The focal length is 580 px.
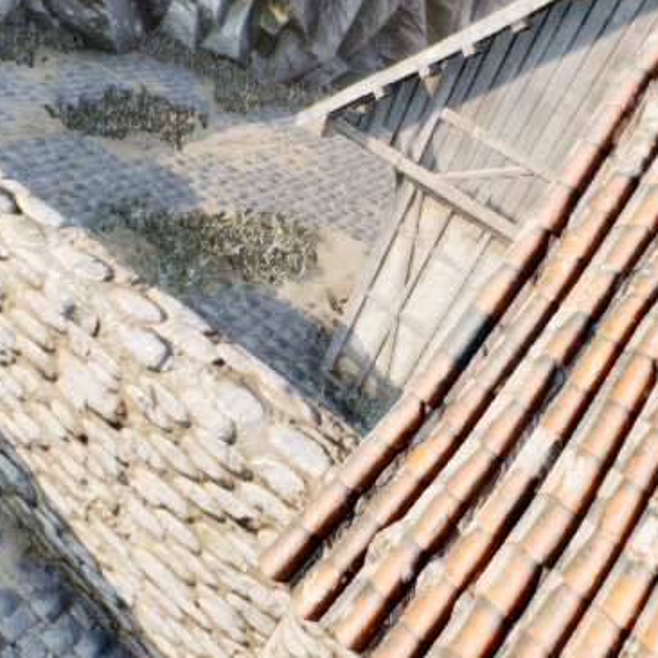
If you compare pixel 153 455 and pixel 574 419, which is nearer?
pixel 574 419

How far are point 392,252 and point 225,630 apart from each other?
12.8 ft

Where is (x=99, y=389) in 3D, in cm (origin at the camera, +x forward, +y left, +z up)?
(324, 124, -32)

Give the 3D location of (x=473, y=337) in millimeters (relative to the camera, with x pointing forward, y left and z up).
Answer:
(2303, -593, -31)

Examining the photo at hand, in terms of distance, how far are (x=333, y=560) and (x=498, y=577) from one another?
62cm

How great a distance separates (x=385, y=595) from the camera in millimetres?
2140

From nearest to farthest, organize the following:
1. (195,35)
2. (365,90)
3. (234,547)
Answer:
1. (234,547)
2. (365,90)
3. (195,35)

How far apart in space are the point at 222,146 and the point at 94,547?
8.56 m

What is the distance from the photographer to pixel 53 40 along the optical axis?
11768mm

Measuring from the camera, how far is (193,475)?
9.88 feet

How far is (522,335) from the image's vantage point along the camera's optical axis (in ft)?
7.50

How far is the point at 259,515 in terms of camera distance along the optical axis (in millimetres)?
2803

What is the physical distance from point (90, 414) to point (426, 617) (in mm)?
2232

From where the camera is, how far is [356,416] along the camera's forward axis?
7.11 m

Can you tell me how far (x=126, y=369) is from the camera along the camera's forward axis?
298cm

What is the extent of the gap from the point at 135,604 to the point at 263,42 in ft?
43.5

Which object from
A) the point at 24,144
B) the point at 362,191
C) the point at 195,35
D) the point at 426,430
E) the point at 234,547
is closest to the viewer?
the point at 426,430

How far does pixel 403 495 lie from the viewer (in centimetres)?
224

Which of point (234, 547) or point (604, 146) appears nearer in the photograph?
point (604, 146)

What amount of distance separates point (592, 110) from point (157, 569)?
4.51 metres

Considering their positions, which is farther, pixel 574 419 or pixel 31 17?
pixel 31 17

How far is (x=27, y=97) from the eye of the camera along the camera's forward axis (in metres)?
10.1

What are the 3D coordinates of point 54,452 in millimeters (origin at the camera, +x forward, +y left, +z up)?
(3945, 1798, -809)
